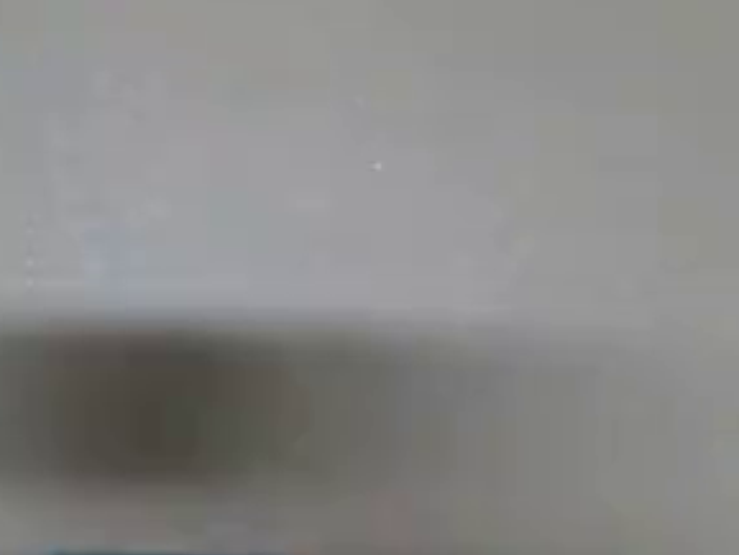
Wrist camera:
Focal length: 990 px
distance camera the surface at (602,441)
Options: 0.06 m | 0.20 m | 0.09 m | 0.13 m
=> 0.20 m
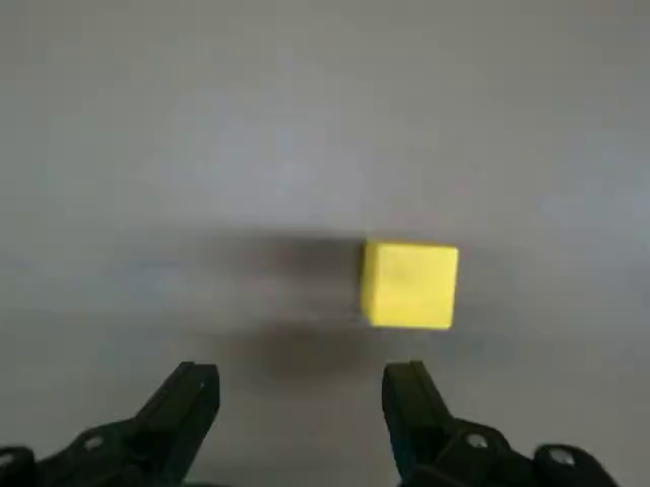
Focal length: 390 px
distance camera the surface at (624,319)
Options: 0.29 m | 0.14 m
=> 0.29 m
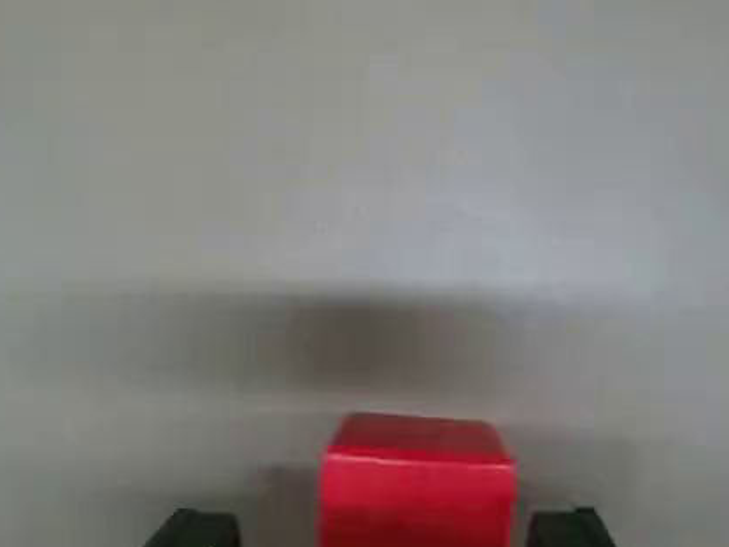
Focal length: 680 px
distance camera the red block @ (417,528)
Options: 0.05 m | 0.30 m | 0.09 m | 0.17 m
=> 0.17 m
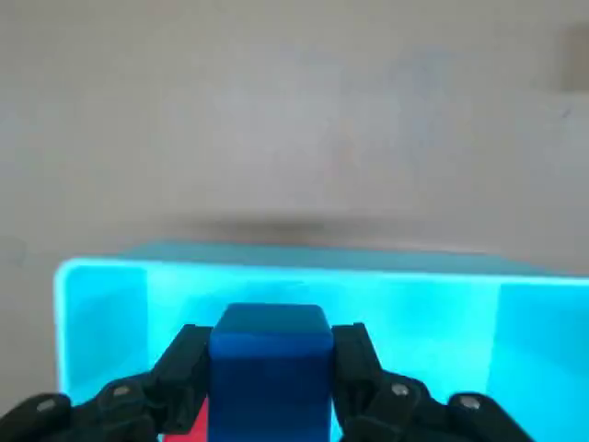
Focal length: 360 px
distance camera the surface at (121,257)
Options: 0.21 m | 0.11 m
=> 0.21 m
